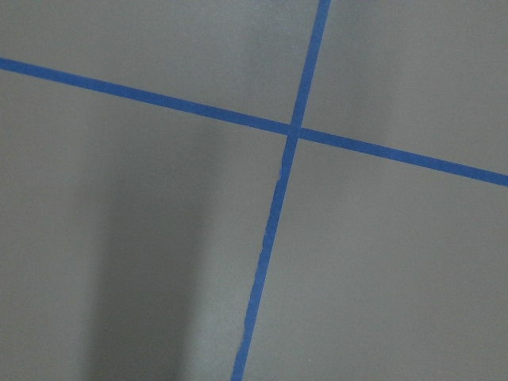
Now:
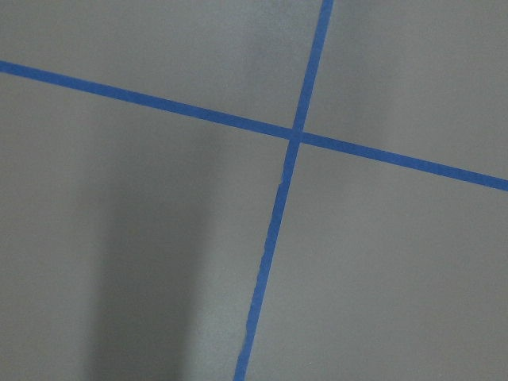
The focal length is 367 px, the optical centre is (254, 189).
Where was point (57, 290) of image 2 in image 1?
[53, 287]
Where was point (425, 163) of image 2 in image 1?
[425, 158]
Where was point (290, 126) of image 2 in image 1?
[288, 122]
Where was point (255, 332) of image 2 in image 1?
[254, 330]
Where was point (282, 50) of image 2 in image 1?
[280, 44]
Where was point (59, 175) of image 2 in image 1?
[55, 171]
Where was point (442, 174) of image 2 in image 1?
[442, 169]
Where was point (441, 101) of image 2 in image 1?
[441, 96]
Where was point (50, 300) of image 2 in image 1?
[46, 298]
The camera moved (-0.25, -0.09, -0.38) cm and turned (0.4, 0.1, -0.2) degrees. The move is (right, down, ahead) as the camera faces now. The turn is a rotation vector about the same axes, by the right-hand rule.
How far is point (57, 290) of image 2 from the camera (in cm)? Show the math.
Match in image 1: (53, 287)
Lens distortion: small
With the camera's turn undone = (53, 287) rotated by (-0.4, -0.1, 0.2) degrees = (51, 289)
Shift in x = 51 − 57 = -6 px, too small to triangulate
Depth by eye ≈ 32.7 cm
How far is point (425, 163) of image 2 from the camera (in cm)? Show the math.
Match in image 1: (425, 158)
Lens distortion: small
With the camera's turn undone = (425, 158) rotated by (-0.4, -0.1, 0.2) degrees = (424, 161)
Shift in y = 161 − 163 = -2 px, too small to triangulate
Depth by eye ≈ 33.9 cm
